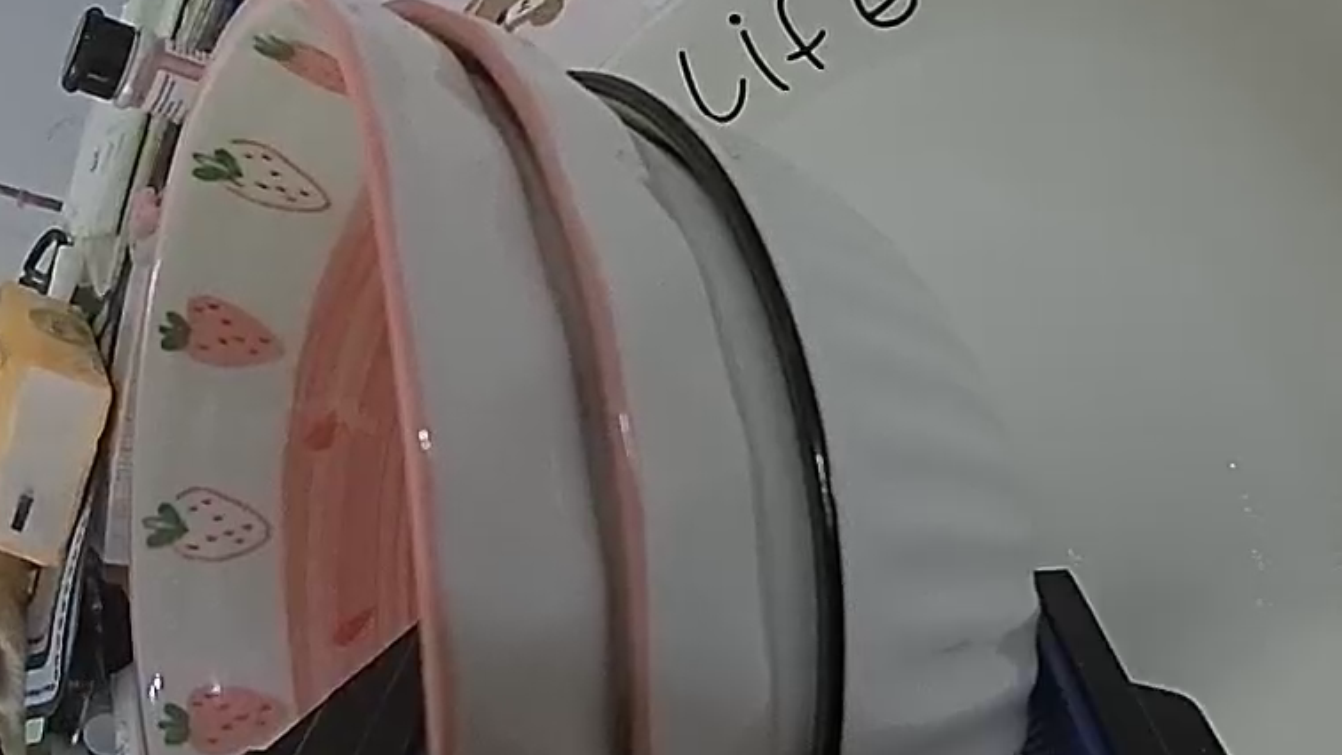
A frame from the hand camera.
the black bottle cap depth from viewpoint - 16.4 inches
